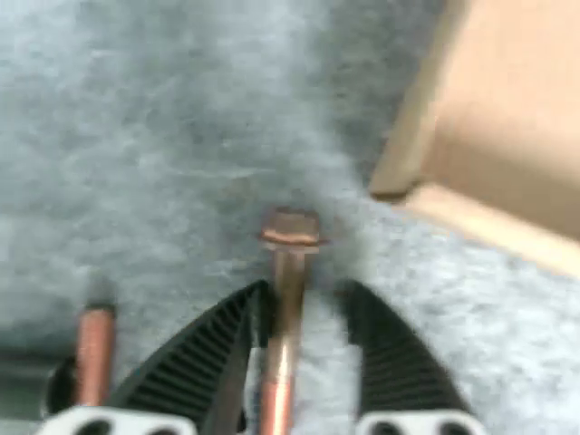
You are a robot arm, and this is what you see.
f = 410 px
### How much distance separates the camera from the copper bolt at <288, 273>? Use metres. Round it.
0.10 metres

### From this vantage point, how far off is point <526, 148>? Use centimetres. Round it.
10 centimetres

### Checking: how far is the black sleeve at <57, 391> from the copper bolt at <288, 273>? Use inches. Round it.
3 inches

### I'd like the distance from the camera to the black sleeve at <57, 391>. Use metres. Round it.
0.10 metres

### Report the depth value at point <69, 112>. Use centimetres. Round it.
10 centimetres

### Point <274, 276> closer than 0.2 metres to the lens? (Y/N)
Y

